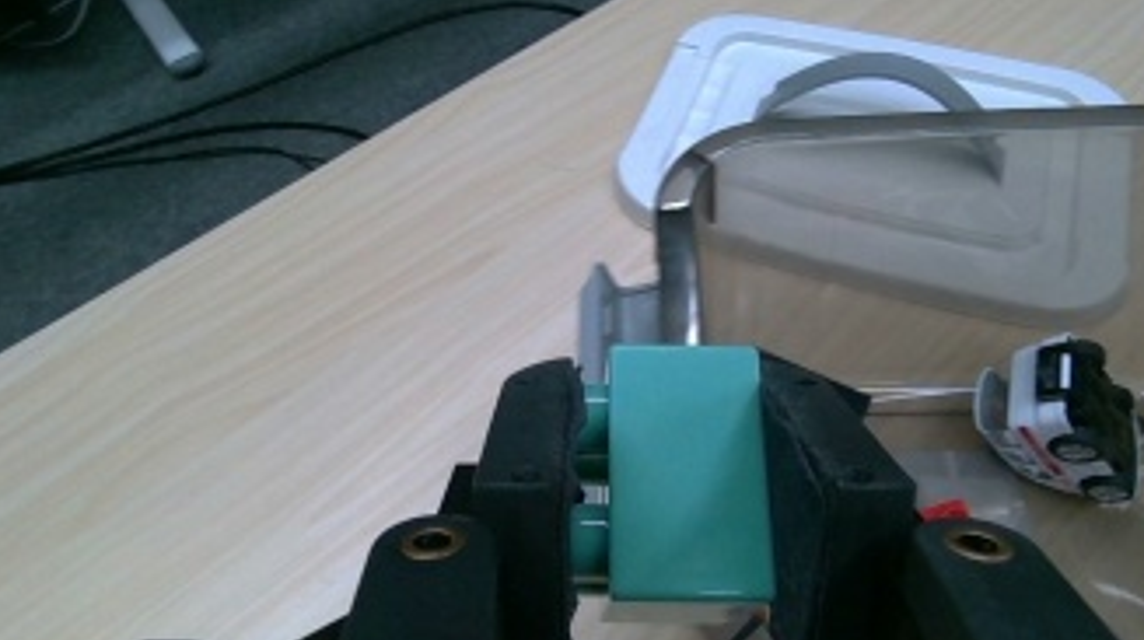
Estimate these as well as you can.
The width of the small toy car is 6 centimetres.
